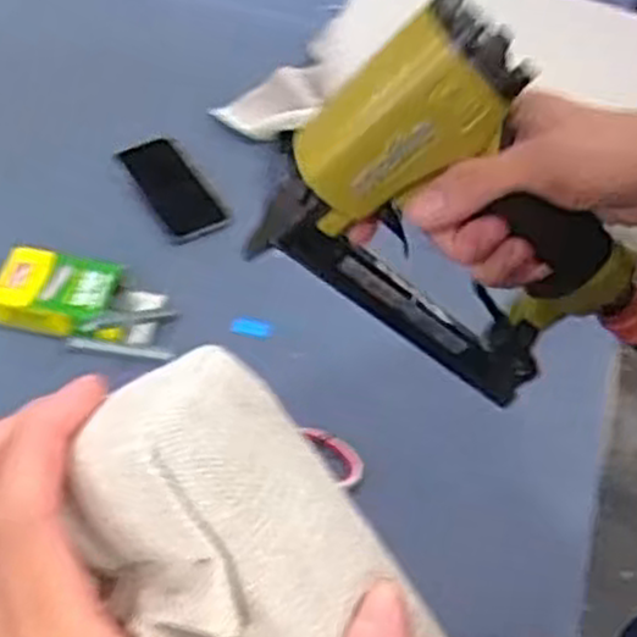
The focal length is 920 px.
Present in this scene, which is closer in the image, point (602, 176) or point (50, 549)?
point (50, 549)

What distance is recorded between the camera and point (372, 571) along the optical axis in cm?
23.6

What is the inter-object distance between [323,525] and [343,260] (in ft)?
0.695

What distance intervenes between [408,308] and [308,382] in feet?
1.396

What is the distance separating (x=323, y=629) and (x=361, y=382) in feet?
2.142

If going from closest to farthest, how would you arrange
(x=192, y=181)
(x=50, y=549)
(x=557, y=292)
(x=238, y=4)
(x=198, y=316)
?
(x=50, y=549)
(x=557, y=292)
(x=198, y=316)
(x=192, y=181)
(x=238, y=4)

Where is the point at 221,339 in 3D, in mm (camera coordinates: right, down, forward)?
(-97, 21, 916)

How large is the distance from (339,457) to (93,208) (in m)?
0.394

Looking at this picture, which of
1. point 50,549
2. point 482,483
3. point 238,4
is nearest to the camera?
point 50,549

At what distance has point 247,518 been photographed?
213mm

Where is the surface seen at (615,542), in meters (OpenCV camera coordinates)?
(0.520, 0.393, 1.626)

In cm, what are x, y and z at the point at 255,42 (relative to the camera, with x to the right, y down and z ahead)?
(-8.9, -38.7, 129.2)

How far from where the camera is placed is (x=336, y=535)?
230mm

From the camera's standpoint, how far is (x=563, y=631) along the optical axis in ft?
2.385

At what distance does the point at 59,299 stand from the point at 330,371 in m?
0.272

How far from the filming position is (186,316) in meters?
0.919

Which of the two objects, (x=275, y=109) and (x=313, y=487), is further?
(x=275, y=109)

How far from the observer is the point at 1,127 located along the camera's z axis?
109.2cm

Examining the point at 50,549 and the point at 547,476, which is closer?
the point at 50,549

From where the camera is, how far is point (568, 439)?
2.775ft

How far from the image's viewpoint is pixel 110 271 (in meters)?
0.911

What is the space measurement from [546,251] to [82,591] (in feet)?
0.935

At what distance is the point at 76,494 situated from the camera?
0.743 feet
